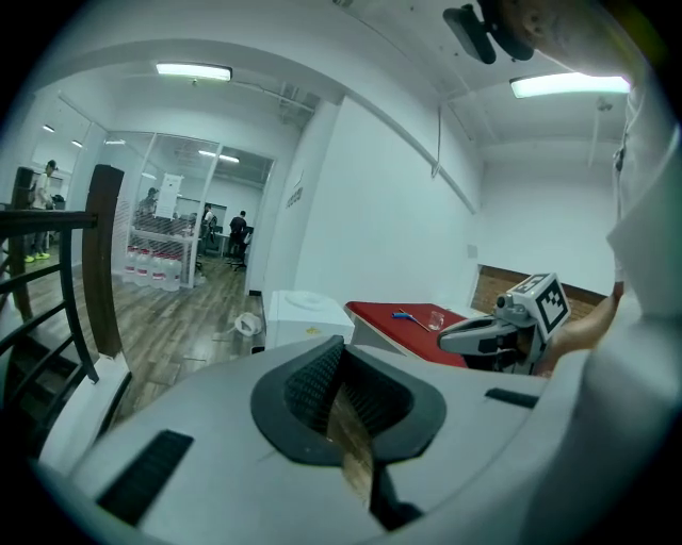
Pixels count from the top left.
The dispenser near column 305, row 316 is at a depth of 0.50 m.
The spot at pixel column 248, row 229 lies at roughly 3.58 m from the camera.
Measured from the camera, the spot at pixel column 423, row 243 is 1.39 m away.
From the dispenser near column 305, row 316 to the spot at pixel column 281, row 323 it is 0.08 m.
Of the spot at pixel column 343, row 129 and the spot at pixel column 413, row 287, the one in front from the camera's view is the spot at pixel column 343, row 129.
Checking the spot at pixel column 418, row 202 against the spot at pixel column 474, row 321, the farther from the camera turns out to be the spot at pixel column 418, row 202.
